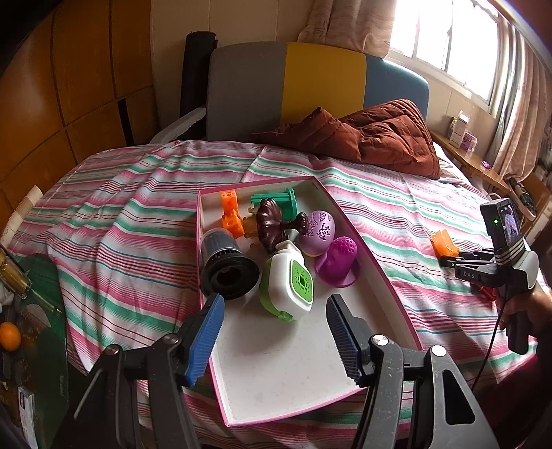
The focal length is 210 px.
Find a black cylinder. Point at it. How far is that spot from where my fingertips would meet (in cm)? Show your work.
Where the fingertips would meet: at (274, 297), depth ≈ 13.1 cm
Black cylinder: at (226, 266), depth ≈ 18.7 cm
Forward = object depth - fingertip depth = 18.7 - 13.1 = 5.6 cm
Right of the fingertips ≈ -4.3 cm
Down from the fingertips ≈ -1.2 cm
Total distance = √(forward² + right² + down²) = √(5.6² + (-4.3)² + (-1.2)²) = 7.2 cm
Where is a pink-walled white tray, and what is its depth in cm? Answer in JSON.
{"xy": [373, 264], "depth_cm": 22.4}
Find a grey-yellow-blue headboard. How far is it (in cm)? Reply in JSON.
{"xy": [311, 86], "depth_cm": 75.7}
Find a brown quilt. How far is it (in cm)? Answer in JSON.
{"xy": [376, 138], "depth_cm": 43.2}
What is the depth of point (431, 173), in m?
0.468
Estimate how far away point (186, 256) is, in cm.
25.5
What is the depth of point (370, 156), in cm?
43.1
